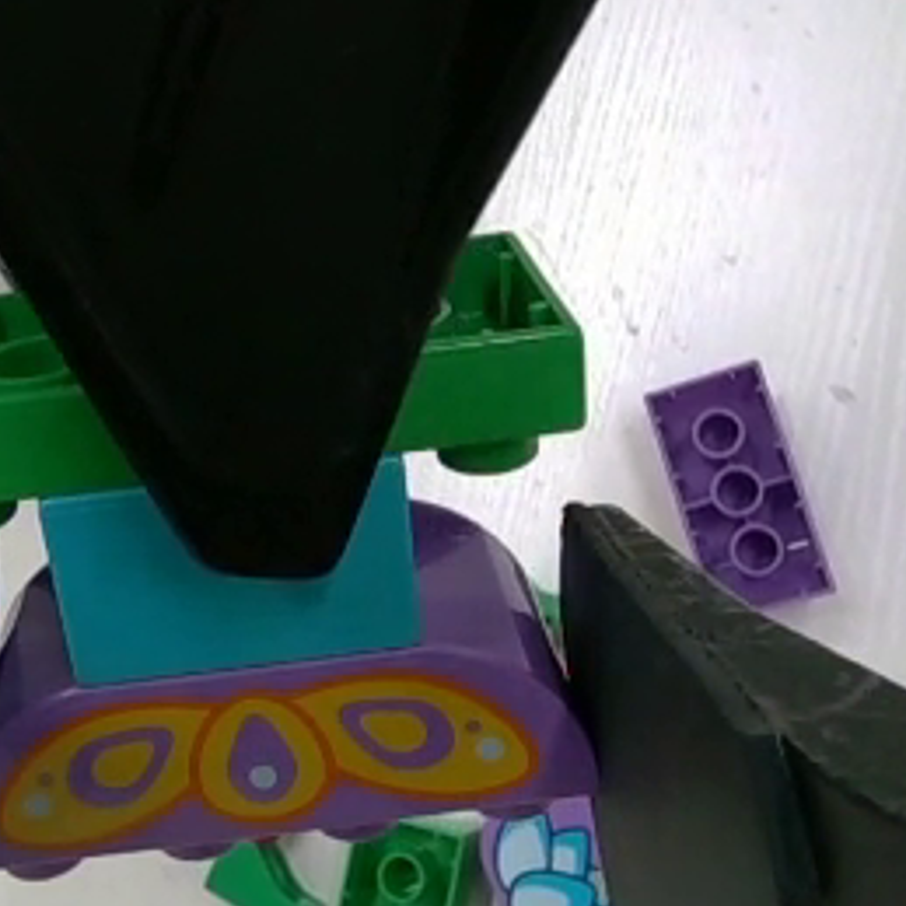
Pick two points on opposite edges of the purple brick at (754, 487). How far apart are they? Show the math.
Physical size ≈ 2.9 cm
Edge pixels: (684, 511), (794, 475)
Apparent size = √((794 - 684)² + (511 - 475)²) = 116 px
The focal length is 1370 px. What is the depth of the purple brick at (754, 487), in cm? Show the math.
Distance = focal length · physical size / apparent size = 1370 · 2.9 / 116 = 34.2 cm
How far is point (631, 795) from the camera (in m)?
0.12
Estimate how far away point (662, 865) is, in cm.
10.5
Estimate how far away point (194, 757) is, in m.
0.13
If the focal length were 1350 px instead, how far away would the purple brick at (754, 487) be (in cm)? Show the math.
Distance = focal length · physical size / apparent size = 1350 · 2.9 / 116 = 33.8 cm
